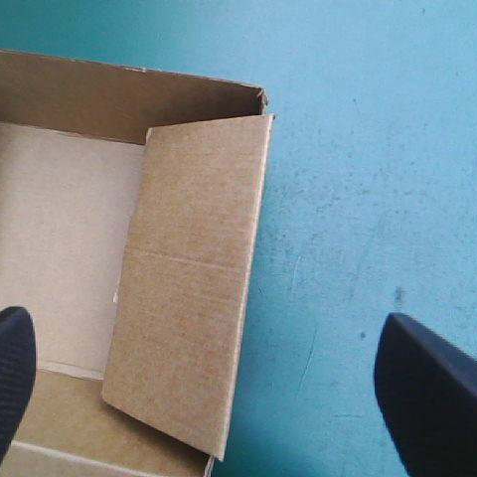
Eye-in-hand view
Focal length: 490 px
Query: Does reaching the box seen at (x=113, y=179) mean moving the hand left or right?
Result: left
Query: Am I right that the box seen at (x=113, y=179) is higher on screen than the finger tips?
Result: yes
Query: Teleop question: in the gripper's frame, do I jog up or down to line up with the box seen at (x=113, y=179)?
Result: down
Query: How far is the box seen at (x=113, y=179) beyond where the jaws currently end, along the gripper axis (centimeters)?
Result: 26.0 cm
